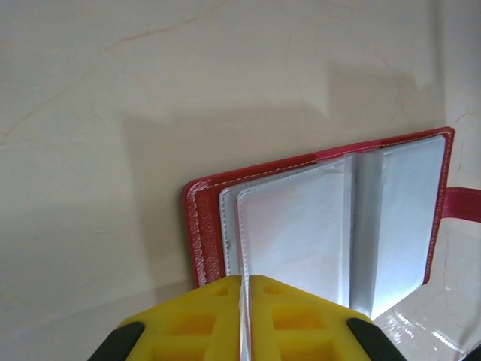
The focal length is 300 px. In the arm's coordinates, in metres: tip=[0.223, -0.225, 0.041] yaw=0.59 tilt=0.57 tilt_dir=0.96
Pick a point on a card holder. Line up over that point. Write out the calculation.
Card holder: pixel (203, 226)
Going straight down, the gripper lands at: (219, 263)
Gap right in the image ≈ -0.005 m
Gap up in the image ≈ 0.016 m
Image right, in the arm's axes = (cos(yaw), sin(yaw)) = (cos(0.59), sin(0.59)) = (0.831, 0.556)
Image up, in the arm's axes = (-sin(yaw), cos(yaw)) = (-0.556, 0.831)
Move = gap right × image right + gap up × image up = -0.005 × (0.831, 0.556) + 0.016 × (-0.556, 0.831) = (-0.013, 0.011) m
Goal = tip + move = (0.223, -0.225) + (-0.013, 0.011) = (0.210, -0.214) m
Distance to move = √((-0.013)² + 0.011²) = 0.017 m
Lined up before the move (within 0.02 m)? 0.017 < 0.02, so yes
